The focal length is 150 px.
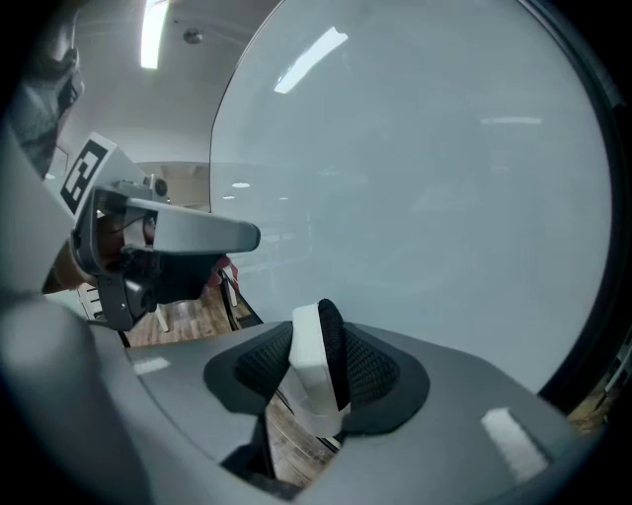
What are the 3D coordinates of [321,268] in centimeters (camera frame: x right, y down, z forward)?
(0.5, 1.9, 15.4)

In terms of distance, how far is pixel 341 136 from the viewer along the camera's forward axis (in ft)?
0.346

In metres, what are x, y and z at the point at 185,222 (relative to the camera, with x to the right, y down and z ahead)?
(-0.094, -0.020, 0.086)

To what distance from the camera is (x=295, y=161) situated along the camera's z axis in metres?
0.154

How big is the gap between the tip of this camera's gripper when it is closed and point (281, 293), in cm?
13.7

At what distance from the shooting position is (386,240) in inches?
3.85

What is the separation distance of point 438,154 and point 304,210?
0.127 meters

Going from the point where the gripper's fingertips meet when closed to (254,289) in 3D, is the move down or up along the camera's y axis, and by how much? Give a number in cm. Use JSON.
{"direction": "down", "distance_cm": 4.0}

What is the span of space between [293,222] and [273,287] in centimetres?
13.4

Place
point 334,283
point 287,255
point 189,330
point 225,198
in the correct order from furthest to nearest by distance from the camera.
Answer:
point 189,330 > point 225,198 > point 287,255 > point 334,283

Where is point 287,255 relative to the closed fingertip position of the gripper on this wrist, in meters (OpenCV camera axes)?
(-0.033, -0.045, 0.095)

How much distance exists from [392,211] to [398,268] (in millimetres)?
39

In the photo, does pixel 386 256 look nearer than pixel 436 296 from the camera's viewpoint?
No

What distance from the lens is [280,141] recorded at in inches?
6.69

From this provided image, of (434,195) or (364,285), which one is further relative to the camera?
(364,285)

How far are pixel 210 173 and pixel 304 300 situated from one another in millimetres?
935

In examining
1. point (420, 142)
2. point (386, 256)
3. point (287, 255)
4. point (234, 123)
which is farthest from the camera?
point (234, 123)

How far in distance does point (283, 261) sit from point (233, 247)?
0.343 ft

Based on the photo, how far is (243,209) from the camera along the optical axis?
0.313 m

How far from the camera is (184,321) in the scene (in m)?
1.273

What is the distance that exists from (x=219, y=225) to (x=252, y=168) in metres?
0.206

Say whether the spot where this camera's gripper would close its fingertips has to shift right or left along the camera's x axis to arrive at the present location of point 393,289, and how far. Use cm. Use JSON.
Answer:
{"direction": "right", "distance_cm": 6.2}

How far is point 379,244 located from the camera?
0.102 metres

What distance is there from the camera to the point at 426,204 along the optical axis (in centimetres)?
7.4

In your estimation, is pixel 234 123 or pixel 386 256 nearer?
pixel 386 256

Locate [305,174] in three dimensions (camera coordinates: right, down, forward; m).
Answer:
(-0.012, -0.080, 0.146)

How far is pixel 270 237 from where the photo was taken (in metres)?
0.232
